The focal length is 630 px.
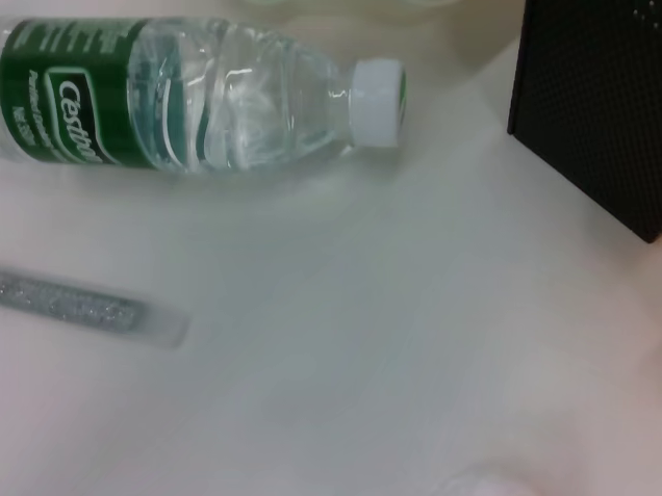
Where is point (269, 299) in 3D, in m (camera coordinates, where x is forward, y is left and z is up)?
(0.250, 0.025, -0.021)

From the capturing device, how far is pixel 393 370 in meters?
0.230

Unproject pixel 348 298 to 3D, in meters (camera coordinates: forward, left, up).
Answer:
(0.244, -0.007, -0.020)

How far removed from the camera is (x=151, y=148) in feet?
0.800

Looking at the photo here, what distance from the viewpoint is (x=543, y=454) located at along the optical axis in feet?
0.692

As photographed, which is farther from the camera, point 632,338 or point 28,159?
point 28,159

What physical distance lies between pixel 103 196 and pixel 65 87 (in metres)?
0.059

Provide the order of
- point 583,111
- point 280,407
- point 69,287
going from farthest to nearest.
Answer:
point 69,287 > point 280,407 > point 583,111

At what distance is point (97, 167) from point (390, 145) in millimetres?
137

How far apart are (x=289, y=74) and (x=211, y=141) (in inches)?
1.55

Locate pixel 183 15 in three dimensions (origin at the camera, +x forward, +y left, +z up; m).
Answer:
(0.316, 0.073, 0.116)

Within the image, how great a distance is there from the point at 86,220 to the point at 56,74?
68 mm

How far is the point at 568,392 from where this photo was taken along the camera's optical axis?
217mm

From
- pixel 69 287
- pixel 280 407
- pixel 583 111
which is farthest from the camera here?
pixel 69 287

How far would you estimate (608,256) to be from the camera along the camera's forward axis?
23.3 centimetres

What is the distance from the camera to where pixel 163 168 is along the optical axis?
0.845 feet

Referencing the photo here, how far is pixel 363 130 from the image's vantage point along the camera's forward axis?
0.238 metres

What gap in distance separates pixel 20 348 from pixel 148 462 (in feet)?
0.247

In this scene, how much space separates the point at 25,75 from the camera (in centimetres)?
23.9

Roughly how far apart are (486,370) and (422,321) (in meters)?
0.029

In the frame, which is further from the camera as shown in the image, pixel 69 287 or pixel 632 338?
pixel 69 287

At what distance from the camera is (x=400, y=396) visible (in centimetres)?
22.6

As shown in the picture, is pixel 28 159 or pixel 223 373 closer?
pixel 223 373
